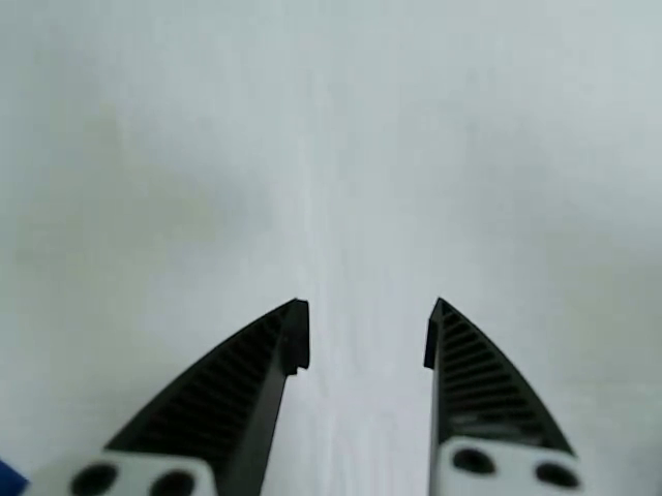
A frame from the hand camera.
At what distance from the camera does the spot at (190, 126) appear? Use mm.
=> 241 mm
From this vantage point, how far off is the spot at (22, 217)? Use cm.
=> 25.7 cm
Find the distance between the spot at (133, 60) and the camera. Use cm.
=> 24.4 cm
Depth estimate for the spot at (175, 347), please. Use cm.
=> 24.6 cm
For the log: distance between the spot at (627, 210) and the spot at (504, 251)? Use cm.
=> 5.6 cm
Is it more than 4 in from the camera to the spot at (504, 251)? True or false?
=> true
